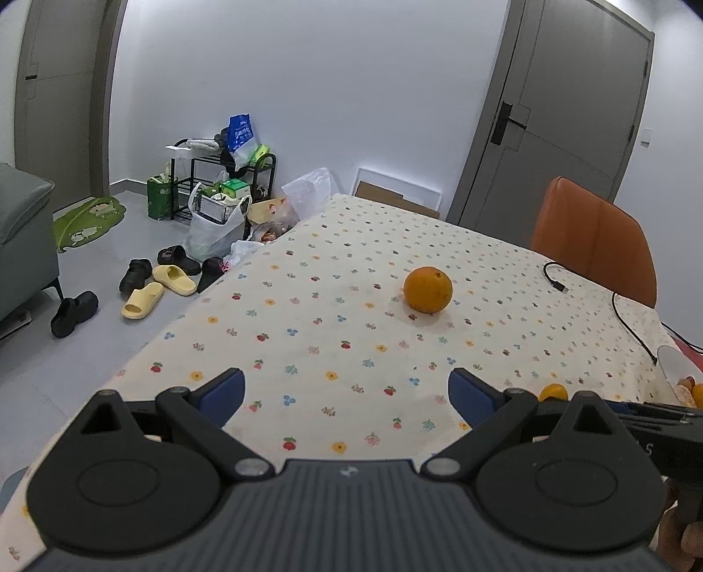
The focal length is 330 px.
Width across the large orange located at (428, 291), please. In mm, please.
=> 43 mm
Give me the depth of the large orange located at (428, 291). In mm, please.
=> 263 mm
